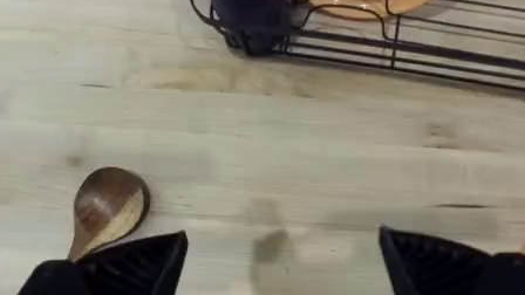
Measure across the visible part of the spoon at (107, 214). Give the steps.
Physical span ≈ 7.1 cm
Endpoints: (74, 211), (143, 219)
Span in the image = sqrt((143 - 74)^2 + (219 - 211)^2) = 69 px
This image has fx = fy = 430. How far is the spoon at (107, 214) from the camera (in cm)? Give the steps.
Distance from the camera = focal length * physical span / span in the image = 430 * 7.1 / 69 = 44.2 cm
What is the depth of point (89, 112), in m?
0.459
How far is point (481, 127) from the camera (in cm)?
43.9
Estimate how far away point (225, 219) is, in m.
0.442
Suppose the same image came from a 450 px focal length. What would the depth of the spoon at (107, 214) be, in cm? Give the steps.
Distance from the camera = focal length * physical span / span in the image = 450 * 7.1 / 69 = 46.3 cm
